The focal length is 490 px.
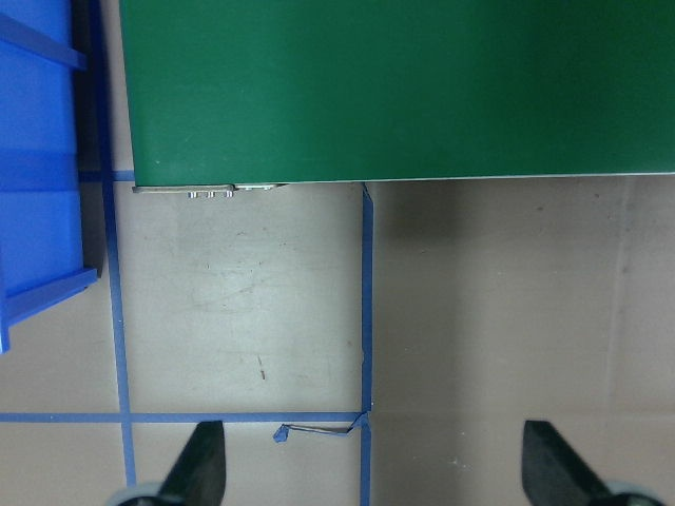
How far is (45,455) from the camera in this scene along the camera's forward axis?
19.87 inches

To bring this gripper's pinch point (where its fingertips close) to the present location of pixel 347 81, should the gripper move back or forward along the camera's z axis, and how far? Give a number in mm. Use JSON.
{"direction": "forward", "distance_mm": 213}

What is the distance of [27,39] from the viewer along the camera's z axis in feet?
1.16

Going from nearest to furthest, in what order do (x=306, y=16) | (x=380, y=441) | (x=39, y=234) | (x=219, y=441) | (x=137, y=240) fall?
(x=219, y=441) → (x=306, y=16) → (x=39, y=234) → (x=137, y=240) → (x=380, y=441)

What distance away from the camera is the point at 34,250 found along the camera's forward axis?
0.39 meters

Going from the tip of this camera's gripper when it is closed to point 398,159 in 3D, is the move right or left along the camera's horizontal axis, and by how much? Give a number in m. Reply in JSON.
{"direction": "right", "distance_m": 0.032}

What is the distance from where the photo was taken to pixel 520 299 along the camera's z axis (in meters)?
0.47

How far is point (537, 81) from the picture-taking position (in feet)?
1.23

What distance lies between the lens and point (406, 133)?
1.247 feet

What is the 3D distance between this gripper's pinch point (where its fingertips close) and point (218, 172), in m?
0.28

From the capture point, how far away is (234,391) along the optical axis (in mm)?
492

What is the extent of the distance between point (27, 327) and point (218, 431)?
0.44m

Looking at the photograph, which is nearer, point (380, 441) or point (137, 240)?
point (137, 240)

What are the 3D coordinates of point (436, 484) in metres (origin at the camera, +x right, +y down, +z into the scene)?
(0.098, 0.242, 0.507)

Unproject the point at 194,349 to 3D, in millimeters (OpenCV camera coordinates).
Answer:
(-147, 97, 485)

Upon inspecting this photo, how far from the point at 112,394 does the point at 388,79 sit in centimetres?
40.4

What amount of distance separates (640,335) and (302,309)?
0.33 meters

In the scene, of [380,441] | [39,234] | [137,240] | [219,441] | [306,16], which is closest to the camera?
[219,441]

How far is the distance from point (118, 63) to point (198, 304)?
23.3cm

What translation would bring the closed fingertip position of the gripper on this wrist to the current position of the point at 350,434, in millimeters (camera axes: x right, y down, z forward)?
(-3, 129, 338)

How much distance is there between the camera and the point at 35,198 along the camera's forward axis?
387 mm

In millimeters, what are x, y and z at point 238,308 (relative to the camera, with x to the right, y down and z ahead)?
(-101, 55, 478)

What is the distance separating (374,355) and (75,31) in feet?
1.34

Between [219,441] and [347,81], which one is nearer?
[219,441]

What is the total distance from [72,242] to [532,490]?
0.43 m

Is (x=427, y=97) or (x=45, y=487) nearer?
(x=427, y=97)

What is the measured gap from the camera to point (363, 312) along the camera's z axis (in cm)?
47.8
